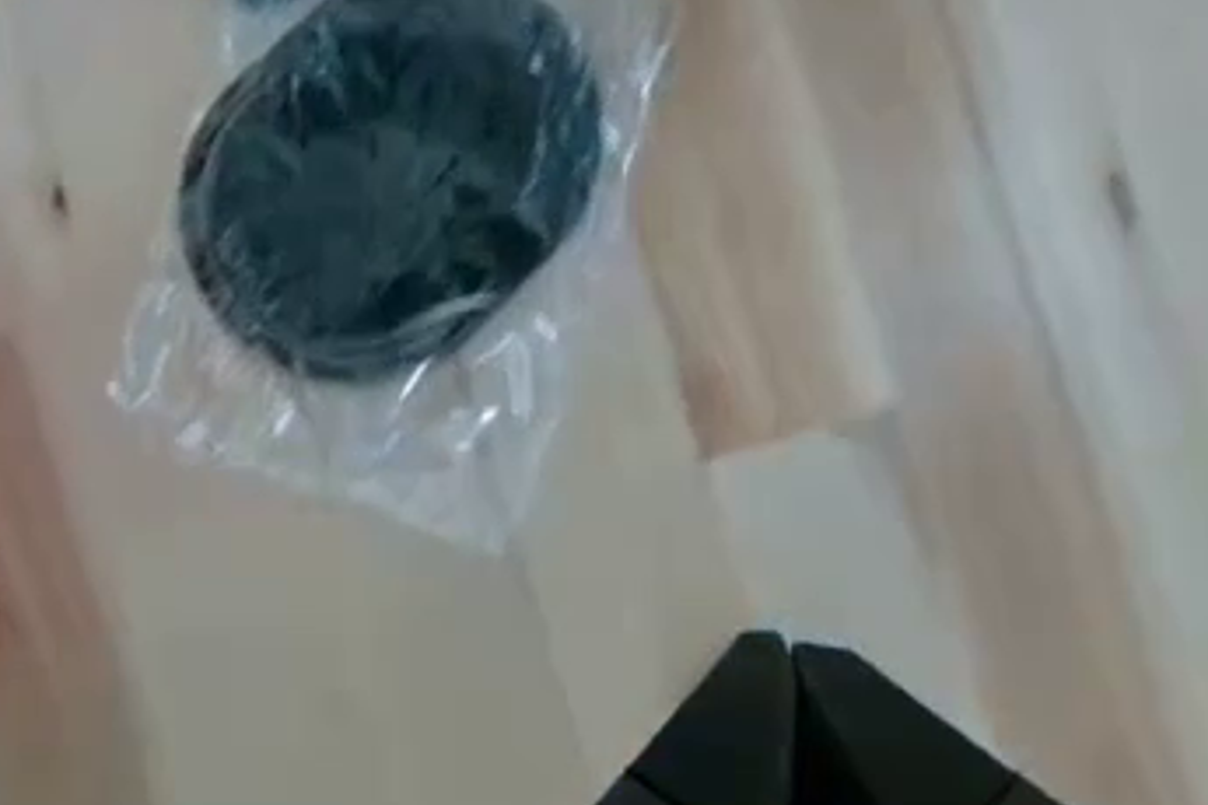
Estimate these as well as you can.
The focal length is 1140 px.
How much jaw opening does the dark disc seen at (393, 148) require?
Around 10.0 centimetres, I'd say.
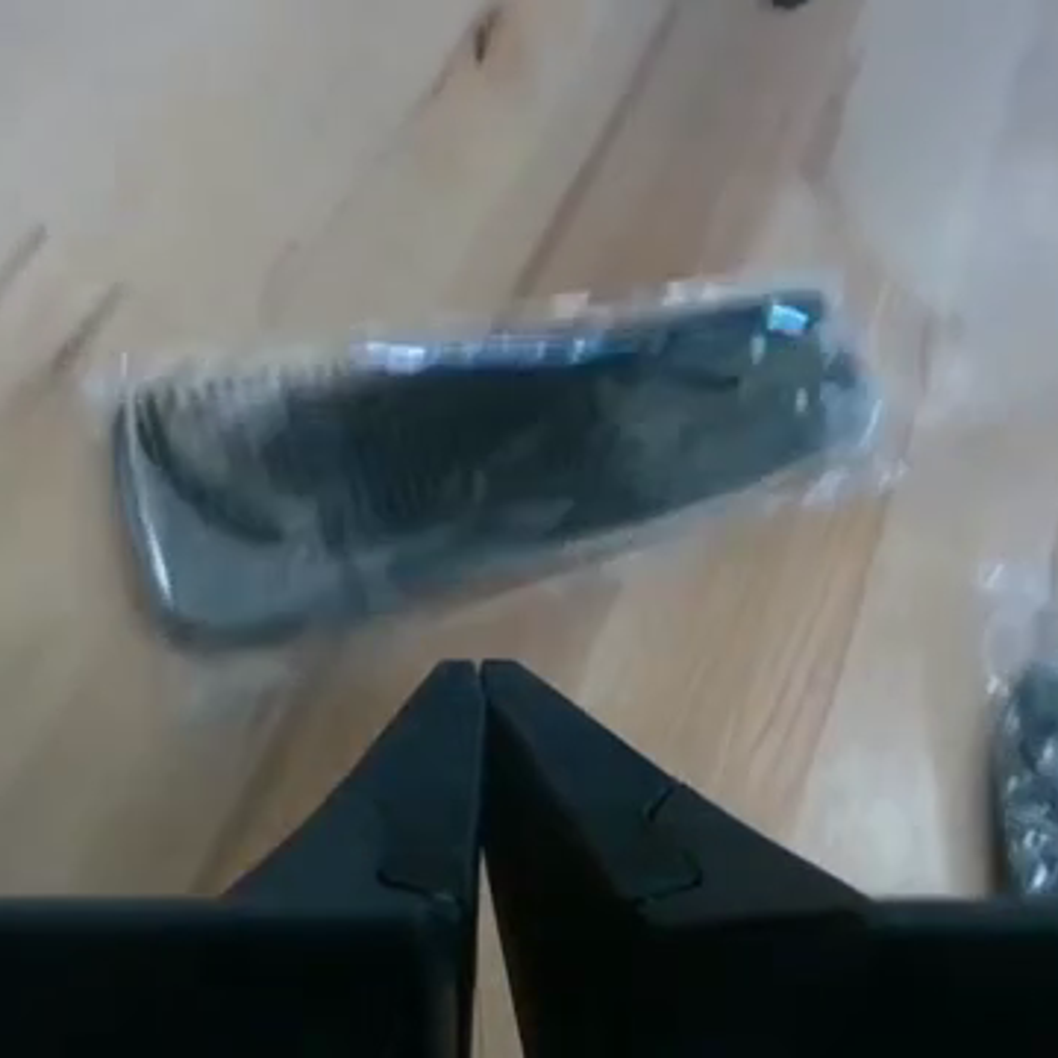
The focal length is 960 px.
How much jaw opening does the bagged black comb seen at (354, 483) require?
Around 3.2 centimetres, I'd say.
